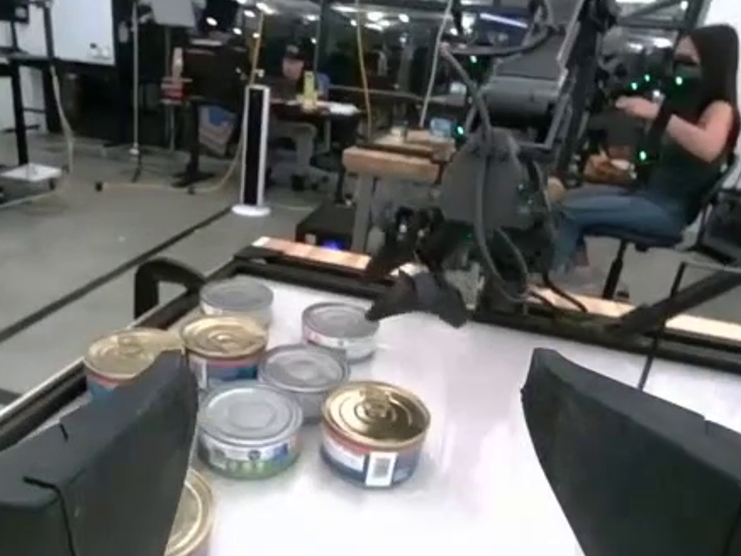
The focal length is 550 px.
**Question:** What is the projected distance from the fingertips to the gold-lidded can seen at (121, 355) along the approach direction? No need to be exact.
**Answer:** It's 33 centimeters.

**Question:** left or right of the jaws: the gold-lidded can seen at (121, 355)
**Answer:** Looks like left.

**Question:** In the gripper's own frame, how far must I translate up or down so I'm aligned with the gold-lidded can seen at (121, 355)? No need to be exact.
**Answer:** Move 16 centimeters down.

